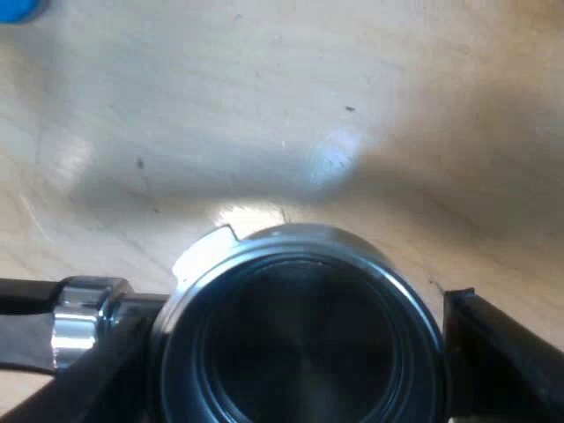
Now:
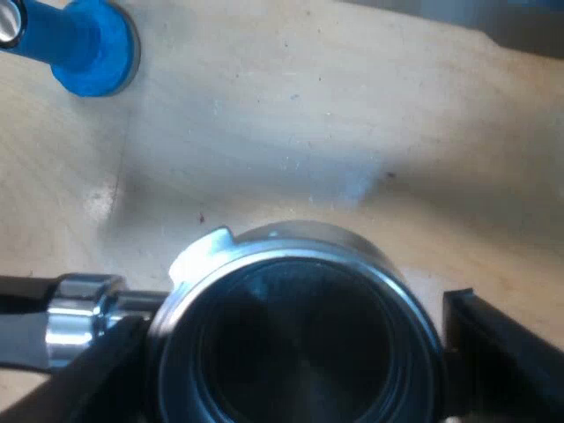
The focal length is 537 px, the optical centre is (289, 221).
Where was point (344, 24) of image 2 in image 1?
out of view
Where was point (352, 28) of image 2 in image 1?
out of view
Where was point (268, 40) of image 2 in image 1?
out of view
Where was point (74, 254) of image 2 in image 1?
out of view
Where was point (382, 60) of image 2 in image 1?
out of view
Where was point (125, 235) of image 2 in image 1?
[52, 184]
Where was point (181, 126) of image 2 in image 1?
[109, 56]
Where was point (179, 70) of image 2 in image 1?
out of view
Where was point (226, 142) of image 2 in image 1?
[161, 73]
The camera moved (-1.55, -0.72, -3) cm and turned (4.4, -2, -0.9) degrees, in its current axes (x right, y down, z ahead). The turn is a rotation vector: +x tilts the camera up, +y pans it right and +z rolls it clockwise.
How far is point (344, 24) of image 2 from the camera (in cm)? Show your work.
In image 1: out of view, so can't triangulate
Estimated depth: about 25.9 cm
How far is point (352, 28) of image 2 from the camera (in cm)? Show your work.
In image 1: out of view, so can't triangulate
Estimated depth: about 25.9 cm
